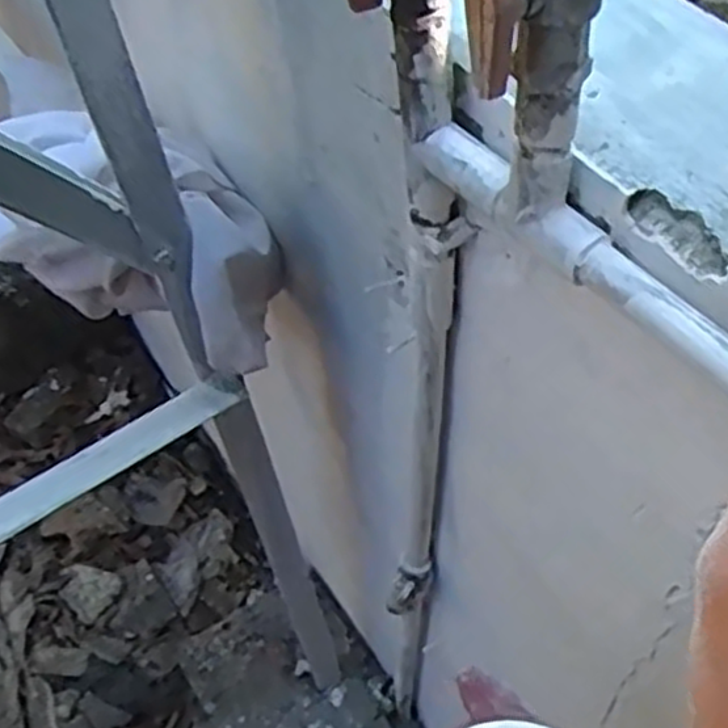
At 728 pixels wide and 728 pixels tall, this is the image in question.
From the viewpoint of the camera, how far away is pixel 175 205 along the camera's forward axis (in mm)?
694

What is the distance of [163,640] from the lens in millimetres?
1707

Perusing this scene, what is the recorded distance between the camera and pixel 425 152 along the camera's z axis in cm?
50.0

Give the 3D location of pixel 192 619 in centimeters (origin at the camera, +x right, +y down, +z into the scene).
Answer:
(-31.2, 47.0, 172.7)

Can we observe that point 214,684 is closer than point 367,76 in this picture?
No

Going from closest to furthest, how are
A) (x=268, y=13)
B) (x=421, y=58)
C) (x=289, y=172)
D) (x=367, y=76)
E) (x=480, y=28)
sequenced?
1. (x=480, y=28)
2. (x=421, y=58)
3. (x=367, y=76)
4. (x=268, y=13)
5. (x=289, y=172)

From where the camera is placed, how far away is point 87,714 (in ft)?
5.392

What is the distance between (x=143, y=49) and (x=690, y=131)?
0.668m

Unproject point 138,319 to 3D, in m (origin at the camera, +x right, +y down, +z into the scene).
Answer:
(-0.490, -0.102, 2.036)

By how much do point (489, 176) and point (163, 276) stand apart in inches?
13.80

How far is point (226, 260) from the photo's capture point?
734mm

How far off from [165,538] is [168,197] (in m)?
1.282

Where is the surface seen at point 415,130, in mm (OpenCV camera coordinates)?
(29, -129, 491)

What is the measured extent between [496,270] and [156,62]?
1.779 feet

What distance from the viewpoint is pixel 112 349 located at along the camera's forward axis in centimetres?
209.6

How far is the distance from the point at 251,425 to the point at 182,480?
3.126 feet

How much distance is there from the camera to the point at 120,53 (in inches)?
23.64

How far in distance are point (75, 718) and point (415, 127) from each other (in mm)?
1464

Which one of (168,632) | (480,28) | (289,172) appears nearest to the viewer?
(480,28)

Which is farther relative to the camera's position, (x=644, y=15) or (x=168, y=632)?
(x=168, y=632)

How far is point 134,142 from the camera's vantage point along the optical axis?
650 millimetres

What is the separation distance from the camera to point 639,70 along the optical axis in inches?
18.78

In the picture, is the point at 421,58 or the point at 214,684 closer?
the point at 421,58
